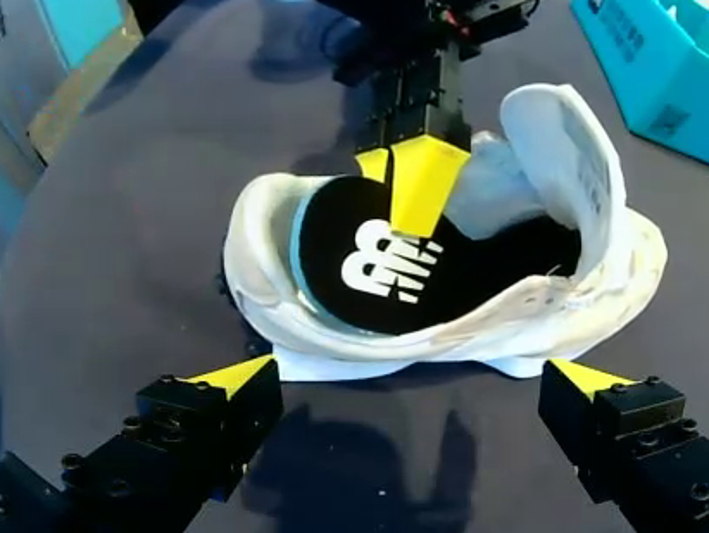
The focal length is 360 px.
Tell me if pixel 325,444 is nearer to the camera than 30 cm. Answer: yes
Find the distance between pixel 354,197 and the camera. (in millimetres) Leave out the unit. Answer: 137
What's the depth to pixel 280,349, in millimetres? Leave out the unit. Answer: 203
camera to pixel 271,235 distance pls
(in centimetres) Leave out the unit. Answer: 13.7
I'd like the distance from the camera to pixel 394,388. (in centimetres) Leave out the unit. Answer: 21.4
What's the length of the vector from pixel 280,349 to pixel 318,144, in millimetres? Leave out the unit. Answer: 171
